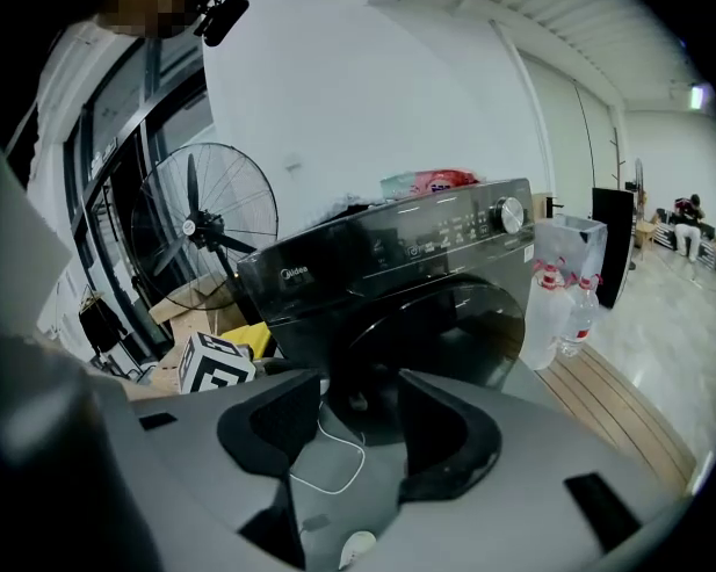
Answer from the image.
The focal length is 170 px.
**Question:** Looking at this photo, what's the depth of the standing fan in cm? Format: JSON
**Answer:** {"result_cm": 61.1}

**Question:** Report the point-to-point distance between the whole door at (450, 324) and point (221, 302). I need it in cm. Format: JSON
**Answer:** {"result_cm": 126.2}

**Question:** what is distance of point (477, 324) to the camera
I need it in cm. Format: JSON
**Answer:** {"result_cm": 28.7}

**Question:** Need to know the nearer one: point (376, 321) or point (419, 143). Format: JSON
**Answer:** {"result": "point (376, 321)"}

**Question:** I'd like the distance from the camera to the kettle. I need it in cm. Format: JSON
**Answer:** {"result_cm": null}

